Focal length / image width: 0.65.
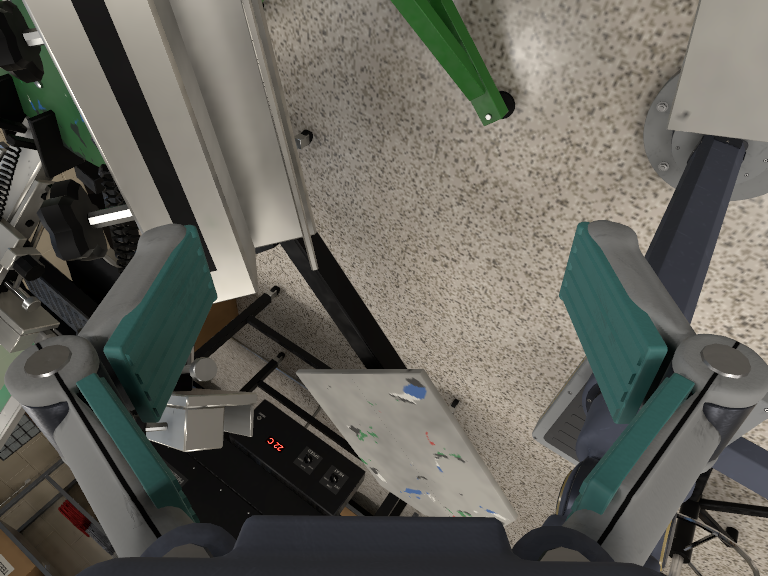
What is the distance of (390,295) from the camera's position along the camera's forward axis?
2370 mm

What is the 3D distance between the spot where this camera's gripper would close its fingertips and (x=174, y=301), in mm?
54

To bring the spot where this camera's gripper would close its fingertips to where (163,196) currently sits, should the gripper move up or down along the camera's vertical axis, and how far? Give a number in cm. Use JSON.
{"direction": "up", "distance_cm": 3.9}

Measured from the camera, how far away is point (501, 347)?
214.3 cm

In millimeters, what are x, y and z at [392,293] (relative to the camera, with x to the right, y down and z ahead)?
(40, 26, 2352)

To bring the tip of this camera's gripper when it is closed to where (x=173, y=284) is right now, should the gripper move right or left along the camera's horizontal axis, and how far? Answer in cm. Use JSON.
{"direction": "left", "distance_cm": 4.9}

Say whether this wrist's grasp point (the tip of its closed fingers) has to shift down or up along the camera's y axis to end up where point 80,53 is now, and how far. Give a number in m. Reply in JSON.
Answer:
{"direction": "up", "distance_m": 0.091}

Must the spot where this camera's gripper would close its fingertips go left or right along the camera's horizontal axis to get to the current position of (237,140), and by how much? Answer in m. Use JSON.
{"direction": "left", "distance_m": 0.088}

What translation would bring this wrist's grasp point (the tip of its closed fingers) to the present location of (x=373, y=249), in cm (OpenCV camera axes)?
(-4.7, -16.3, 210.1)

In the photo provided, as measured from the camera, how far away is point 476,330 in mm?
2170

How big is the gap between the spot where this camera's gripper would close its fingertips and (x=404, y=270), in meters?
2.070

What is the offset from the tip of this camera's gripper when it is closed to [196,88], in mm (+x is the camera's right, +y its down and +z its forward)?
(-99, -97, 129)

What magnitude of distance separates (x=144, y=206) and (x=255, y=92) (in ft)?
0.294

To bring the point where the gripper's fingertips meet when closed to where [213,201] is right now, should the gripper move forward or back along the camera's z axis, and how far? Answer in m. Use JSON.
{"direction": "forward", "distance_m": 0.131}

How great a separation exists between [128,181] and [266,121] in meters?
0.087

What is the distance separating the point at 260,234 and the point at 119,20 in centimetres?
15.6

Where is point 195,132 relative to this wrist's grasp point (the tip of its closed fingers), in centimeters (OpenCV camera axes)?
(-9.2, -6.7, 10.8)

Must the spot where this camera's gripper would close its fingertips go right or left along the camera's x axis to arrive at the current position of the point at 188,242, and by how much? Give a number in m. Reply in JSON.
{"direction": "left", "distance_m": 0.049}

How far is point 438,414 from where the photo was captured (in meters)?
0.897

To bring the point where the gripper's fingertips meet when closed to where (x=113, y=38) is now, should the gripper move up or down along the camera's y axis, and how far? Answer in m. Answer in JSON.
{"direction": "up", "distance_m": 0.097}
